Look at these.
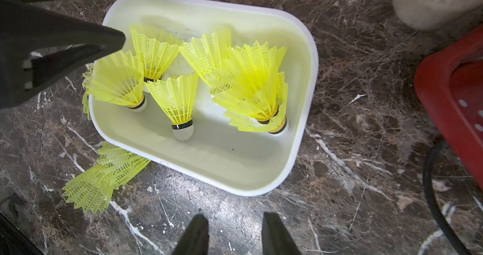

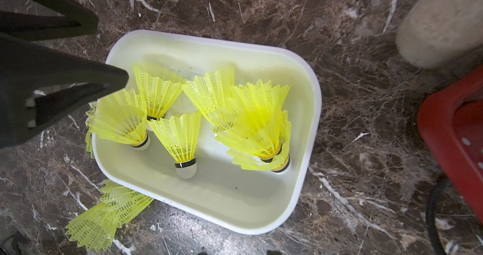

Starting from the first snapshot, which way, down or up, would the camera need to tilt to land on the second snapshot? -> Up
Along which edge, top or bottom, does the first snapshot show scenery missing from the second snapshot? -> Bottom
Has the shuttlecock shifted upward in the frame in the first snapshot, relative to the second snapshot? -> Yes
